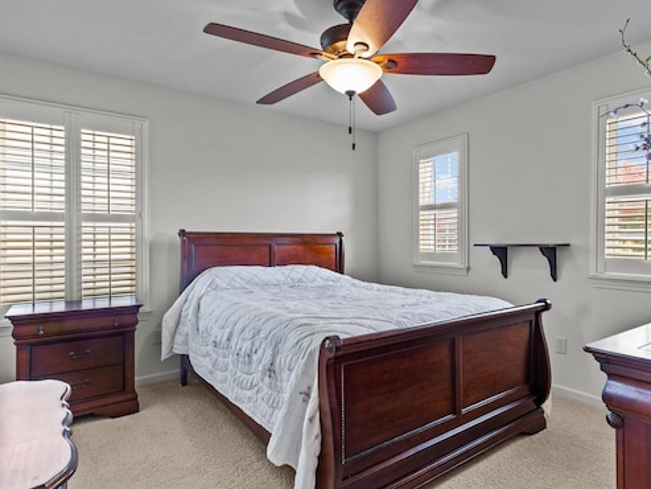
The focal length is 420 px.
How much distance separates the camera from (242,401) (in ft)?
7.83

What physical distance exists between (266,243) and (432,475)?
270cm

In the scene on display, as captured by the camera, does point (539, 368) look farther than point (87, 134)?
No

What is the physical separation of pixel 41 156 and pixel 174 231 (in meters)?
1.13

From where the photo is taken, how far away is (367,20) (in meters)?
1.86

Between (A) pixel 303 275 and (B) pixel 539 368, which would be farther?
(A) pixel 303 275

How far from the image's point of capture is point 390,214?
5.04 meters

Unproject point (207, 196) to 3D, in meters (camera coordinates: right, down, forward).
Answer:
(-1.12, -0.46, 4.02)

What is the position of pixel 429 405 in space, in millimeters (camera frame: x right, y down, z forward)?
(535, 821, 2089)

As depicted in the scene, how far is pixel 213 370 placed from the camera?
2.84 meters

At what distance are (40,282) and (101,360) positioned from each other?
0.85m

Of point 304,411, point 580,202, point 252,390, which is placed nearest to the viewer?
point 304,411

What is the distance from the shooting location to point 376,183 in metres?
5.22

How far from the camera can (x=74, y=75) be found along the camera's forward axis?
3.45 meters

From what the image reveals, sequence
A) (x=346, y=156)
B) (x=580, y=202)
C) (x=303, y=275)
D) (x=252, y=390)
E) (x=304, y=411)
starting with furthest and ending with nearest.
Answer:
1. (x=346, y=156)
2. (x=303, y=275)
3. (x=580, y=202)
4. (x=252, y=390)
5. (x=304, y=411)

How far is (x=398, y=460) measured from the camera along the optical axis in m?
1.93

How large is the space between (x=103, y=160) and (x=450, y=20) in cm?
289

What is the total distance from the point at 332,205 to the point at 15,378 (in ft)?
10.6

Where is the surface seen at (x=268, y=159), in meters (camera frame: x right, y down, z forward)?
(-0.59, -0.89, 4.38)

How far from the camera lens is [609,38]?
275cm

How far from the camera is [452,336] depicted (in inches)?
86.6

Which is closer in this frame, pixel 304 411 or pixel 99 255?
pixel 304 411

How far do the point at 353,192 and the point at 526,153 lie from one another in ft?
6.70
